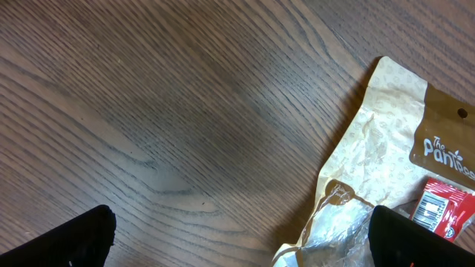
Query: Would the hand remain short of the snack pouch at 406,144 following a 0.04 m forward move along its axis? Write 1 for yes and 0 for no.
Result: 1
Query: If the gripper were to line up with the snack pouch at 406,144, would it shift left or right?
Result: Right
